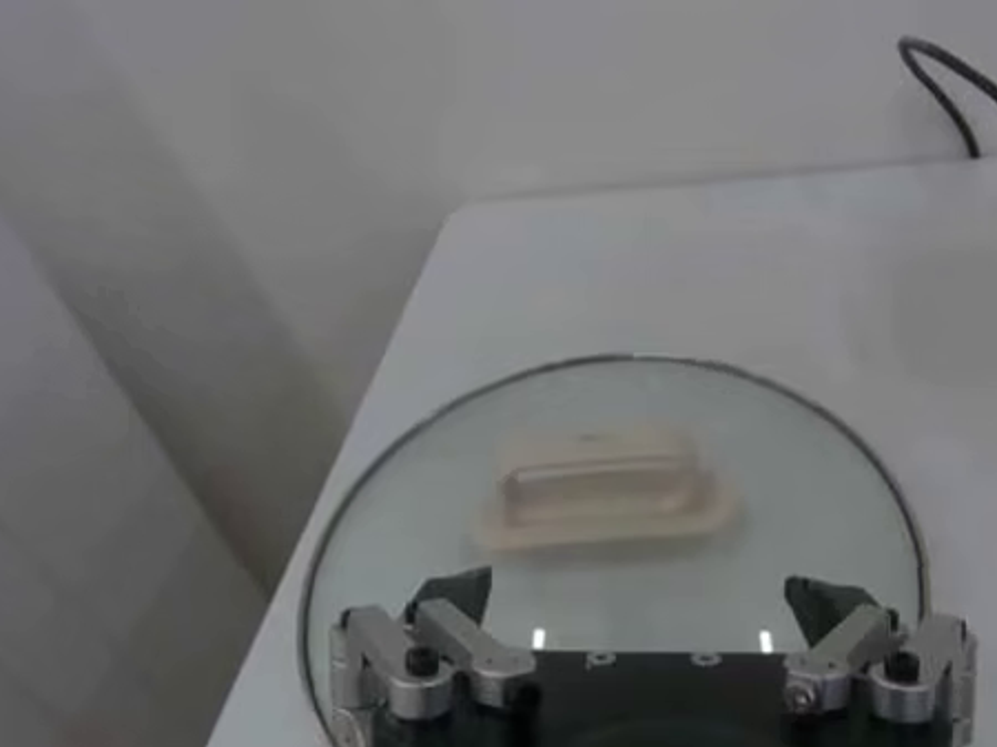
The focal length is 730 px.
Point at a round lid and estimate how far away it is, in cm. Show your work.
Position in the image: (645, 537)
Opposite edges: (319, 551), (889, 478)
Size in the image = √((889 − 319)² + (551 − 478)²) = 575 px
Real size ≈ 27.7 cm
Depth = focal length × real size ÷ size in the image = 730 × 27.7 ÷ 575 = 35.2 cm
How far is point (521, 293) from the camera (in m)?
0.526
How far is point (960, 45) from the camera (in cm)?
57.1
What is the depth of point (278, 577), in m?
1.033
